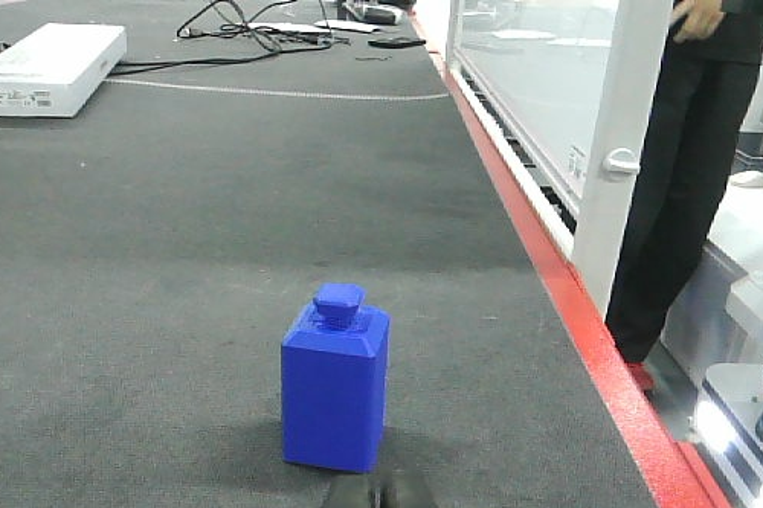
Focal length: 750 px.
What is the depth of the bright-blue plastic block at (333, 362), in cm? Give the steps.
Physical span ≈ 9.1 cm
Opposite edges: (329, 467), (337, 285)
Span in pixels = √((337 - 329)² + (467 - 285)²) = 182 px
Distance = focal length · physical span / span in pixels = 750 · 9.1 / 182 = 37.5 cm
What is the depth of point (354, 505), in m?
0.105
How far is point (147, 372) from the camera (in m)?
0.454
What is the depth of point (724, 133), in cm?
172.8
